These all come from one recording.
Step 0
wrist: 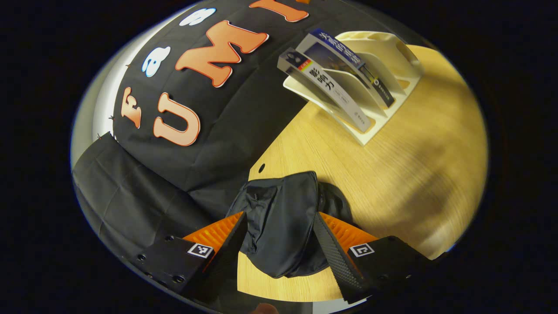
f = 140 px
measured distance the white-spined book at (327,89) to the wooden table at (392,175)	211 mm
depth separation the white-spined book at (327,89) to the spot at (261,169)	499 mm
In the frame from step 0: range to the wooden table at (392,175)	178 mm
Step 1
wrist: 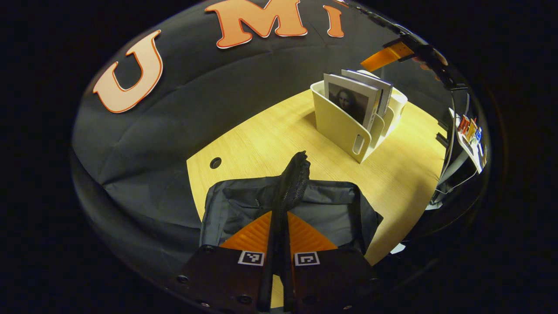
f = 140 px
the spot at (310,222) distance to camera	297 mm
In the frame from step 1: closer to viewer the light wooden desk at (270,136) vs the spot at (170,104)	the spot at (170,104)
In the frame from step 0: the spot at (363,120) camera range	257 mm
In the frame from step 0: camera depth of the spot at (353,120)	256 mm
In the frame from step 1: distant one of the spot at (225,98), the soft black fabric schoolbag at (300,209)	the spot at (225,98)
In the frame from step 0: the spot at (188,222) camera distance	690 mm
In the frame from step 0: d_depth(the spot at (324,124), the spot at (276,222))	162 mm
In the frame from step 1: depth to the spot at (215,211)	326 mm
